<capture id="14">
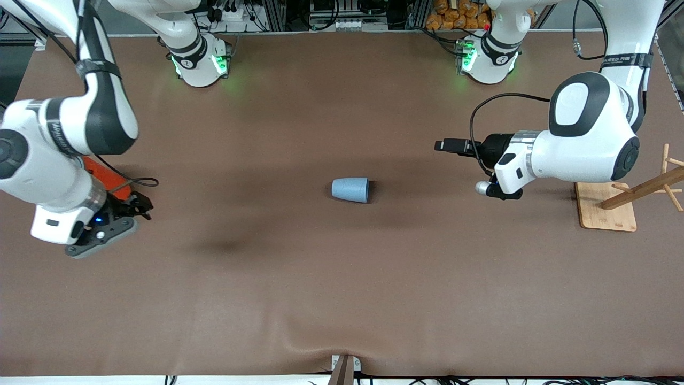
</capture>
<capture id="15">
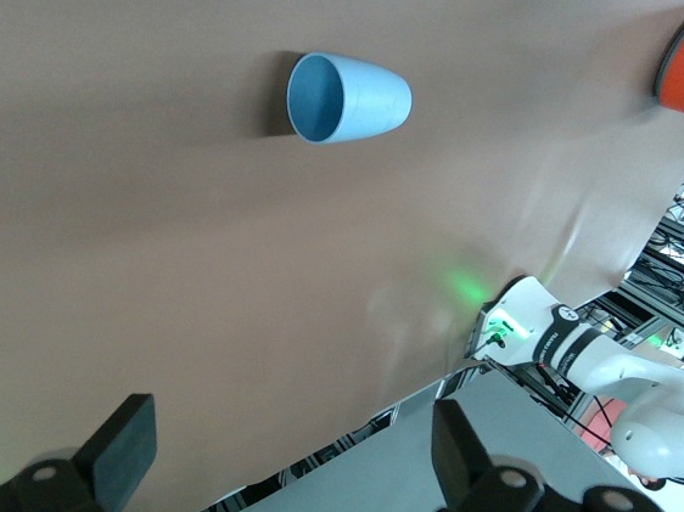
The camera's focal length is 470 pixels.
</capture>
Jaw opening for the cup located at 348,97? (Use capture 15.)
Roughly 7.0 cm
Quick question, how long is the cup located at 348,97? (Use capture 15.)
Roughly 12.3 cm
